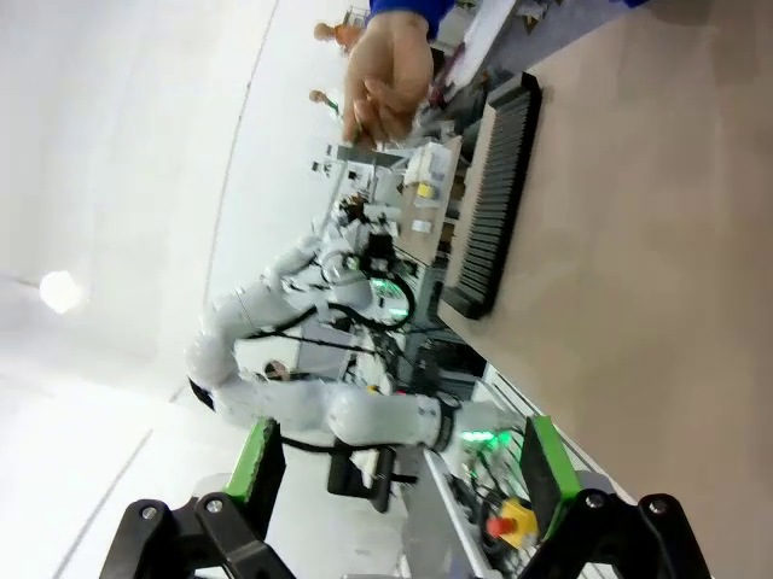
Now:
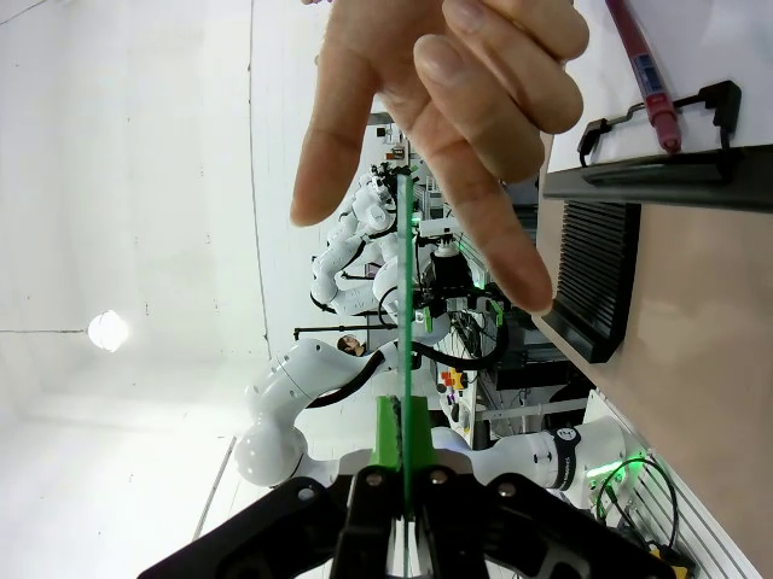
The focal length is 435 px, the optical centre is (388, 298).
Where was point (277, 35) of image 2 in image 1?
[282, 61]
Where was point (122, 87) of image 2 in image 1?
[130, 69]
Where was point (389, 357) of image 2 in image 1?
[321, 312]
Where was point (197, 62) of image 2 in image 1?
[204, 65]
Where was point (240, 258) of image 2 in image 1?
[194, 261]
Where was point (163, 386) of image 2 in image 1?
[92, 364]
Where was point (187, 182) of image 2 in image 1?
[164, 176]
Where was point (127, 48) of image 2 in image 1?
[145, 34]
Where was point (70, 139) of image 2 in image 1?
[68, 103]
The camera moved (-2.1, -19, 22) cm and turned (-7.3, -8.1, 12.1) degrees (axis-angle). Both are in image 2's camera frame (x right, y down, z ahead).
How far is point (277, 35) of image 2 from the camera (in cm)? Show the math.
Match in image 1: (282, 61)
Lens distortion: too large to triangulate
Depth ≈ 407.6 cm
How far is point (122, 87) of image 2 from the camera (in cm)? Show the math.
Match in image 1: (130, 69)
Lens distortion: too large to triangulate
Depth ≈ 405.6 cm
